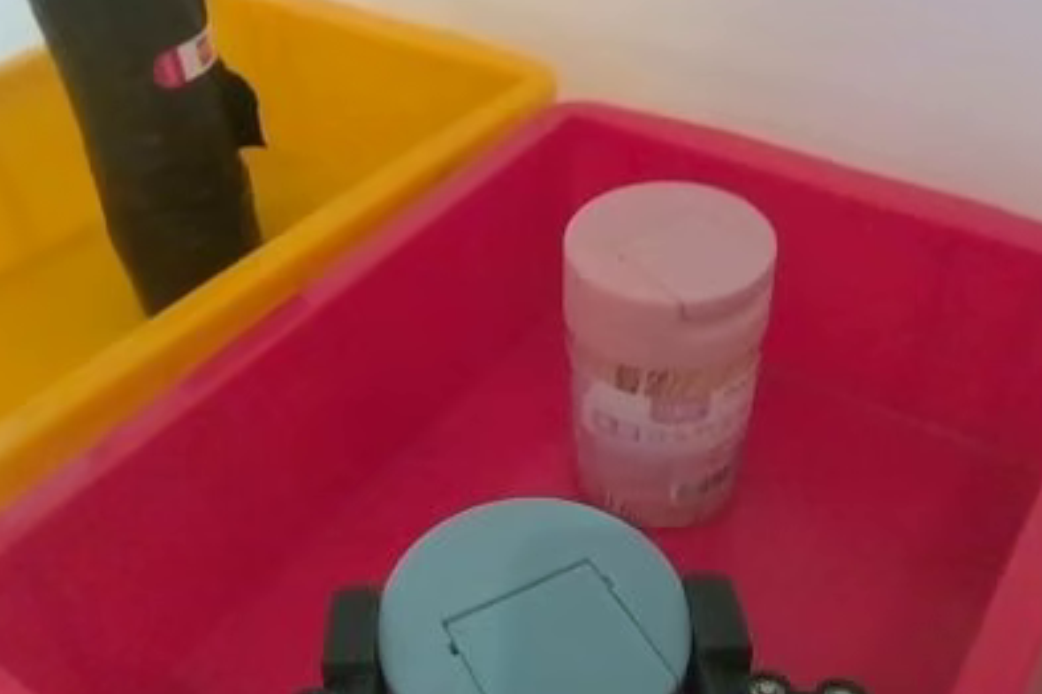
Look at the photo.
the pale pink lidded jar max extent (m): 0.09
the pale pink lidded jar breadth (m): 0.05
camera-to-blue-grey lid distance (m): 0.16
